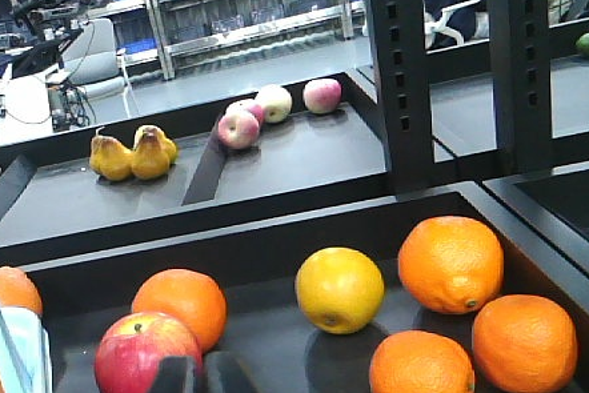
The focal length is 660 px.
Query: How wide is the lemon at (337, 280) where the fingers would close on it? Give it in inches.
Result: 3.4
